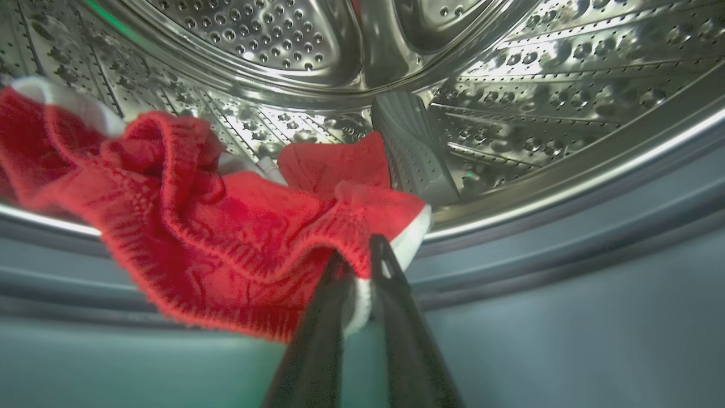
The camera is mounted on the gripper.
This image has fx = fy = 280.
Input: Find the depth of pixel [405, 62]. No need to be exact.
Output: 33 cm.
Input: Estimate the distance between the camera and pixel [464, 28]. No need to be exact.
Output: 30 cm.
Input: Can you tell how far pixel [452, 24] is from the camera? No need to be exact.
Output: 30 cm.
Input: Report the depth value at pixel [396, 75]. No need to be exact.
Output: 34 cm.
Input: Tell me how far into the scene pixel [416, 46] sits, measured from the camera. No need to be exact.
Output: 32 cm.
